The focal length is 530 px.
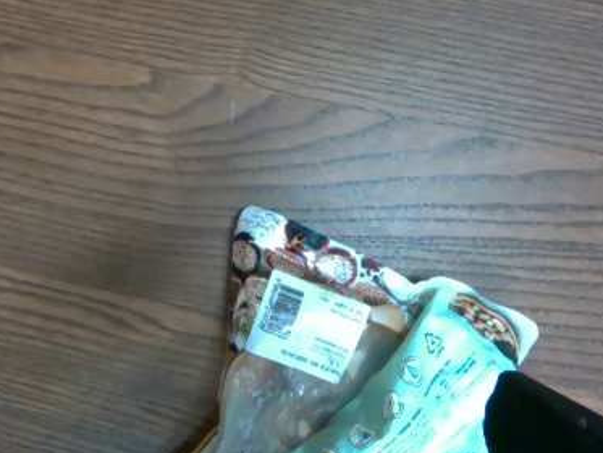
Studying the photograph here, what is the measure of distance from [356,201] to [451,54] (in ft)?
0.311

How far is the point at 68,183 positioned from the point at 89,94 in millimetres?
50

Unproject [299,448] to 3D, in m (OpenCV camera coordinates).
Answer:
(-0.001, 0.098, 0.236)

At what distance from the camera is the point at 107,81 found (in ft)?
0.897

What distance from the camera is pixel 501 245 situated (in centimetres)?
28.9

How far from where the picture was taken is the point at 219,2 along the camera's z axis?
281 millimetres

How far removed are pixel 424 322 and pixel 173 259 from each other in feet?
0.418

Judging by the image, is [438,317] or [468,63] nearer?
[438,317]

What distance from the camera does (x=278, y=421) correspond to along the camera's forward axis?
0.784 feet

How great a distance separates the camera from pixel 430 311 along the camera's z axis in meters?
0.253

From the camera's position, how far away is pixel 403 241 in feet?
0.933

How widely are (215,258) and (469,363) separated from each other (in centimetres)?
13.1

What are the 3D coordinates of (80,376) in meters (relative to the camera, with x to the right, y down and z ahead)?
(-0.117, 0.079, 0.267)

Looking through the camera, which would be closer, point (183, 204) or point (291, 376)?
point (291, 376)

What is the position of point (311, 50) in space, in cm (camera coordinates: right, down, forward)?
(0.5, -9.5, 28.4)

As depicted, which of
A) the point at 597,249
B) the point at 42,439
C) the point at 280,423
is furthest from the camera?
the point at 597,249

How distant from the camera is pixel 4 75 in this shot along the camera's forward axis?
268 millimetres

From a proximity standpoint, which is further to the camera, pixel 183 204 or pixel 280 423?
pixel 183 204

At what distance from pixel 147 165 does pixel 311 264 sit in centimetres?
10.2

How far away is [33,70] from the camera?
270mm

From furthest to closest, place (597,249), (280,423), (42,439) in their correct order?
(597,249) → (42,439) → (280,423)

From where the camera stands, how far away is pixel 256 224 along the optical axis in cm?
25.7

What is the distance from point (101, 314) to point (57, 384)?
0.044m
